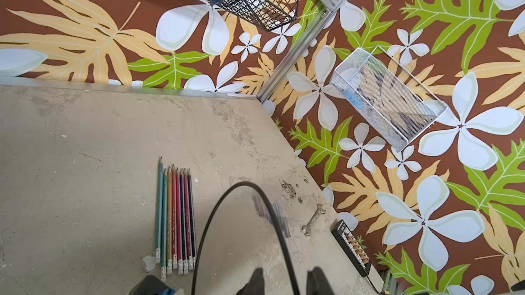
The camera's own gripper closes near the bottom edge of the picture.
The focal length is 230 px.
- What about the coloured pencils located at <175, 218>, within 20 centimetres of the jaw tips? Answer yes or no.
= No
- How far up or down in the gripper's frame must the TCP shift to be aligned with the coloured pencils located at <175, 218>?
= Down by 18.8 centimetres
